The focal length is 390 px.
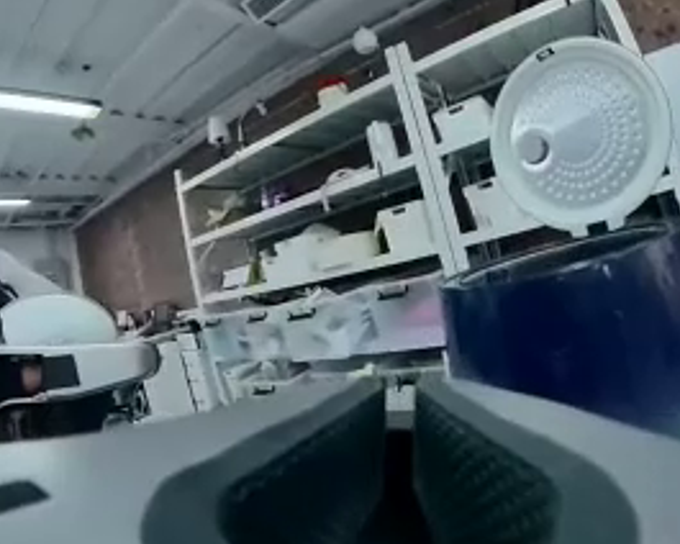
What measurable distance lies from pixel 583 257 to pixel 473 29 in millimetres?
2164

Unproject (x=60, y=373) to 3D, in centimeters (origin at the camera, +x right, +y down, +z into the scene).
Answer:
(-16.0, 6.3, 20.6)

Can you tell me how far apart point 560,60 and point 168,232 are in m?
4.326

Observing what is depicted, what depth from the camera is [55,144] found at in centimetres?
358.1

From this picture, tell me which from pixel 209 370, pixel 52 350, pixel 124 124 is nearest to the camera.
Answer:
pixel 52 350

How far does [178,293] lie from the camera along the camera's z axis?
165.18 inches

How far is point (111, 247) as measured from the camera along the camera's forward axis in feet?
16.923

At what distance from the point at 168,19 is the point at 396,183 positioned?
5.490ft

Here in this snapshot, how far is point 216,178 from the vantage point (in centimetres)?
267.1

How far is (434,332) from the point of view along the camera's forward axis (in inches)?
68.56

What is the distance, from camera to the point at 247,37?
260.4 centimetres

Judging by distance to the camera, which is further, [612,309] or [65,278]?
[65,278]

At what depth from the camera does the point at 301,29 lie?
2.185 meters

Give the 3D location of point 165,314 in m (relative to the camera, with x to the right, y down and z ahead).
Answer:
(-1.815, 0.477, 4.025)

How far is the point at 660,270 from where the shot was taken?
23.0 cm

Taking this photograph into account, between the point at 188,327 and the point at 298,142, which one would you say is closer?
the point at 298,142

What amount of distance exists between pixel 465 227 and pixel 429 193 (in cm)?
23.7

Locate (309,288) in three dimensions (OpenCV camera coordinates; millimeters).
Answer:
(-170, 94, 2174)

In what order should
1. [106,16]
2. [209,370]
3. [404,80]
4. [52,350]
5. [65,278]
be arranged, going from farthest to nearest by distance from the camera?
1. [65,278]
2. [209,370]
3. [106,16]
4. [404,80]
5. [52,350]

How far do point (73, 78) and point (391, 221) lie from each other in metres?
2.755

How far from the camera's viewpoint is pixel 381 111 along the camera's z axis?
206.5cm

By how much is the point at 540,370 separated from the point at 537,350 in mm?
16

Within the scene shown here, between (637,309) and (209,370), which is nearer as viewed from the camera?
(637,309)
